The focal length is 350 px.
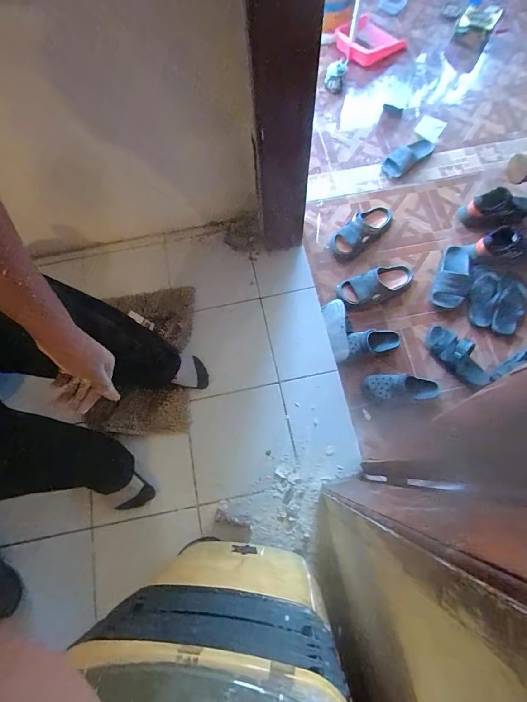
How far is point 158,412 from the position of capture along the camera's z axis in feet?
3.53

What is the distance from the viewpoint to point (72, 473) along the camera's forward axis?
0.95 metres

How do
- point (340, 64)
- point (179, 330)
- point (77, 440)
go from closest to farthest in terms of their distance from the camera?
point (77, 440), point (179, 330), point (340, 64)

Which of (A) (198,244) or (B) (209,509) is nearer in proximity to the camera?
(B) (209,509)

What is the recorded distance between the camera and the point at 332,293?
55.47 inches

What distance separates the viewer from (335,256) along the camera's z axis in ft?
4.98

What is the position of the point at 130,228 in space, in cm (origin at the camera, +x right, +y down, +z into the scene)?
(-49.3, -45.4, 129.2)

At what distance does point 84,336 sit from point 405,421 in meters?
1.09

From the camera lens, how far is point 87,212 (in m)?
1.26

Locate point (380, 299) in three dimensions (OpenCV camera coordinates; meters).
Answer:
(0.470, -0.206, 1.399)

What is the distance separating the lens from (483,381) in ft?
4.20

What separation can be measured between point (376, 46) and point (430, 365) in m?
1.94

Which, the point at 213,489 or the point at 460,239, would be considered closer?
the point at 213,489

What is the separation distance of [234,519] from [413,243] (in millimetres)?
1325

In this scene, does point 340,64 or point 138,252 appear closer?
point 138,252

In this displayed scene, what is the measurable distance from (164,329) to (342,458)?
0.69m

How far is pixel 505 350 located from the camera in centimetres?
135.7

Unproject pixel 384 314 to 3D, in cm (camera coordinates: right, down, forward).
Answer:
(48.5, -14.6, 139.9)

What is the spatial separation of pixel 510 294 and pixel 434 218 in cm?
48.0

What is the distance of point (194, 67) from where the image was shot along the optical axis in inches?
30.70

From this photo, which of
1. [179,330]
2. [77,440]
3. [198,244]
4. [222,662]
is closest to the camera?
[222,662]

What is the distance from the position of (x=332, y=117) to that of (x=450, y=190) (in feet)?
2.63

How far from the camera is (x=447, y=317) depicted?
4.520 ft
